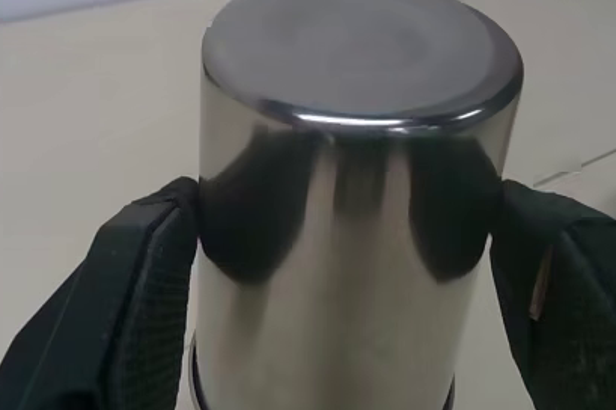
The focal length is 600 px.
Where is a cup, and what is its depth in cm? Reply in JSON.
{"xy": [345, 240], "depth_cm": 8.2}
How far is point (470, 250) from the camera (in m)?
0.092
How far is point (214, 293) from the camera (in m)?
0.099
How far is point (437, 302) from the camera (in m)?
0.093
